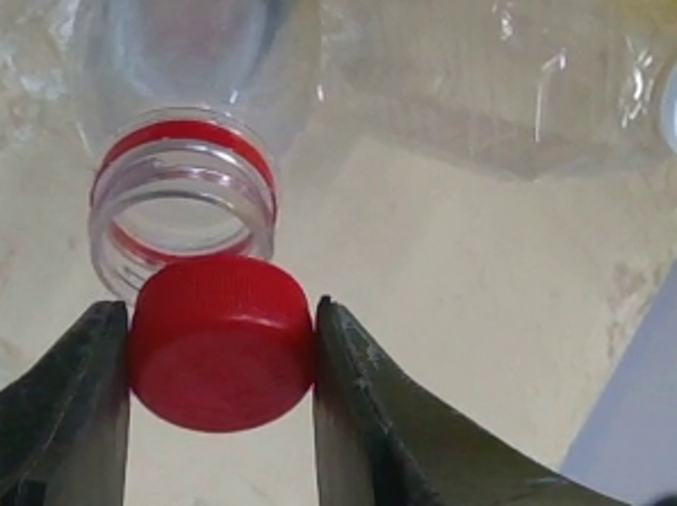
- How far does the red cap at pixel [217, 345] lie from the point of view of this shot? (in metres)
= 0.135
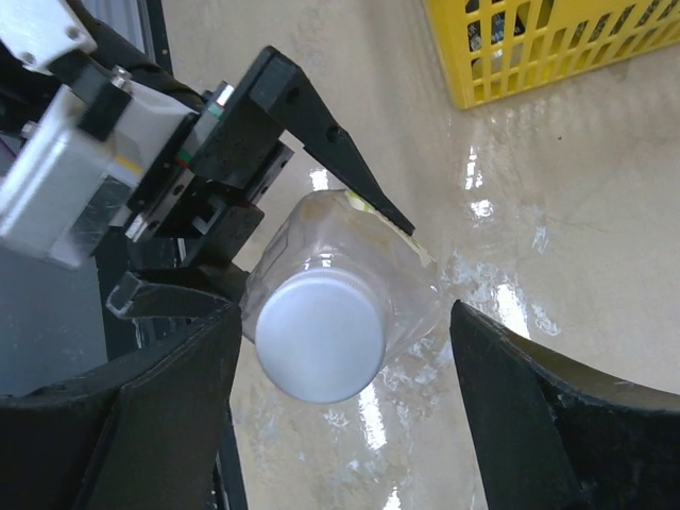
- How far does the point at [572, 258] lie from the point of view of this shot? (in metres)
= 0.372
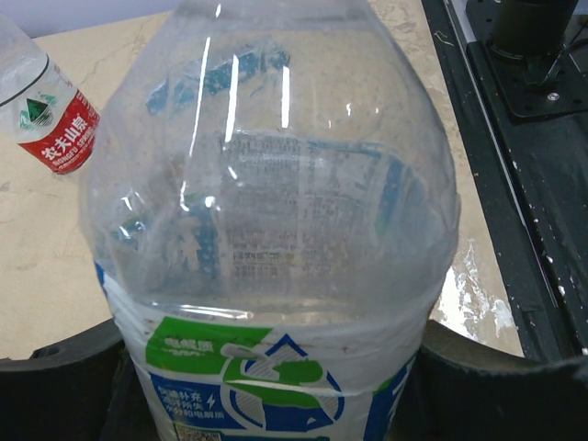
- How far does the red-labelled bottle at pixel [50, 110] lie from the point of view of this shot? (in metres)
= 0.315
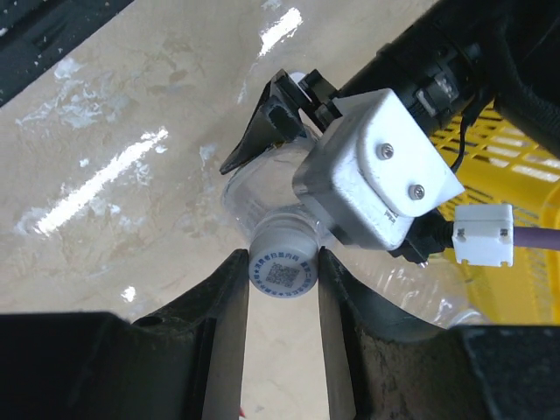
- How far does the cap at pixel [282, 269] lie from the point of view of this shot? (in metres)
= 0.137
